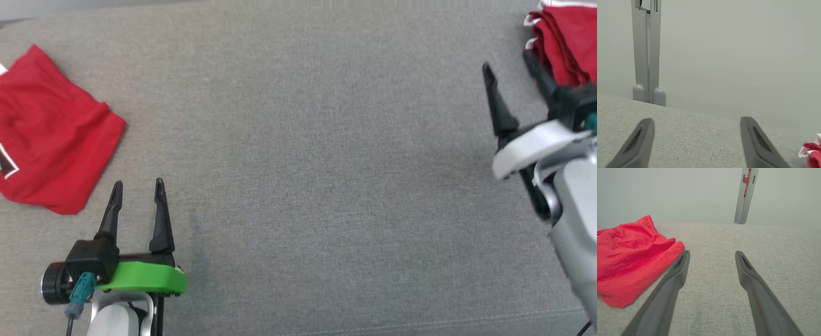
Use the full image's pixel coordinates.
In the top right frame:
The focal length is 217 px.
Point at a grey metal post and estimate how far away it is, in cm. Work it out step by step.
Position in the image: (647, 29)
Endpoints: (632, 28), (660, 28)
Apparent span = 660 - 632 = 28 px
True span ~ 7.9 cm
Depth = focal length * true span / apparent span = 217 * 7.9 / 28 = 61.2 cm
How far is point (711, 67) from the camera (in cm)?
61.1
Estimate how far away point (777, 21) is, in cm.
51.8
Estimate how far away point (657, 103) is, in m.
0.712
